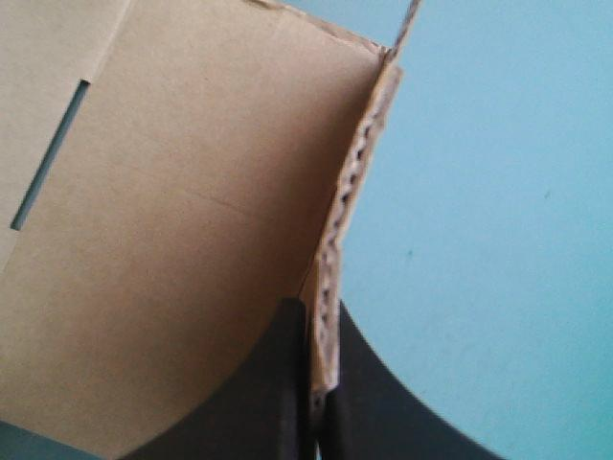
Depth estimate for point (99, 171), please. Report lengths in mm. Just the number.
176

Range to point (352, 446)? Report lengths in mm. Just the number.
62

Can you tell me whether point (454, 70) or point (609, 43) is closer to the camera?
point (454, 70)

